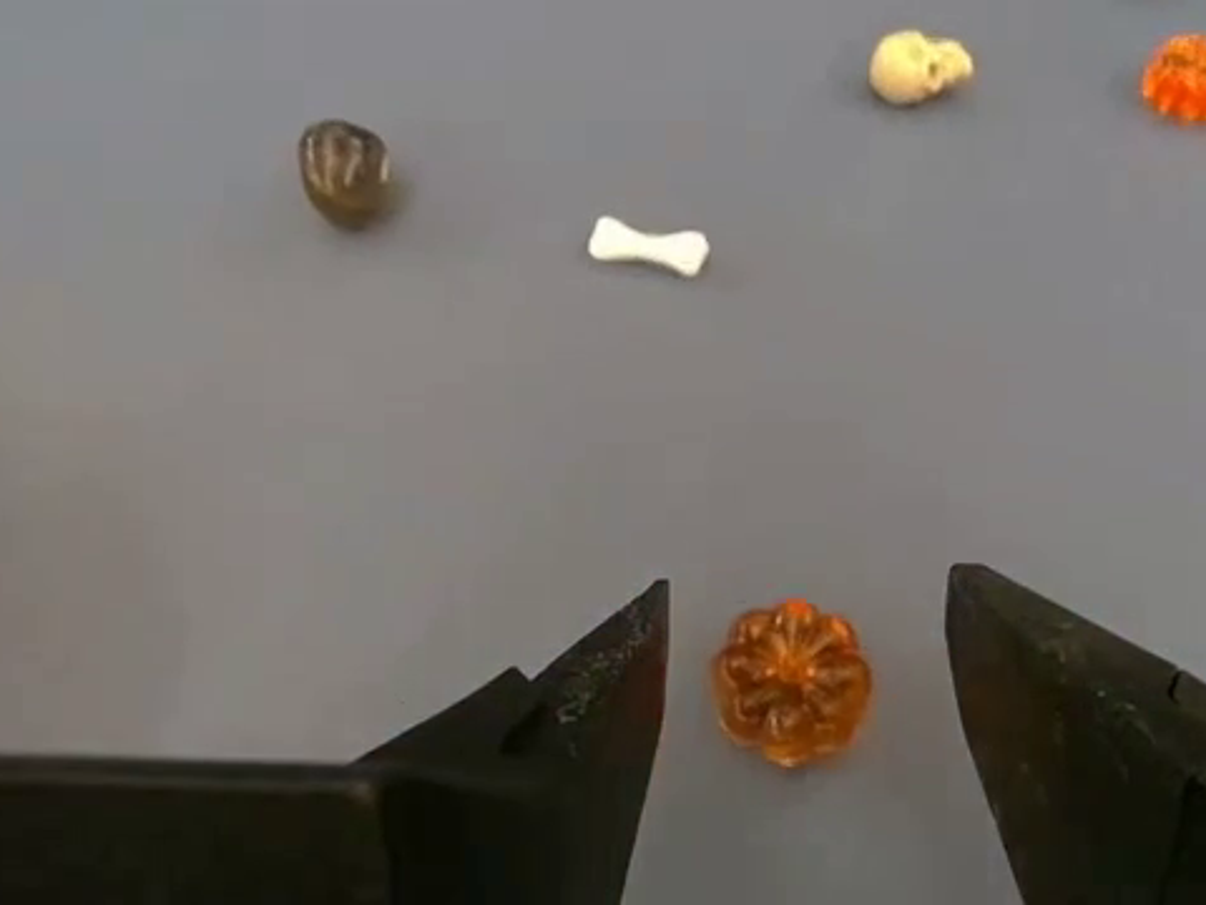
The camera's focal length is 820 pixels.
If the orange pumpkin trinket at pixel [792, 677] and the white bone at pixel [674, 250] were towed in a line straight toward the camera, would the orange pumpkin trinket be in front?
yes
In standard image coordinates, is the x value of the orange pumpkin trinket greater than half the image width?
yes
A helper must lay a rope straight from the camera to one object. Which requires the longest rope, the orange pumpkin trinket or the white bone?
the white bone
Hit the orange pumpkin trinket sideways toward the farthest side edge of the frame. Which way is that, left or right?
left
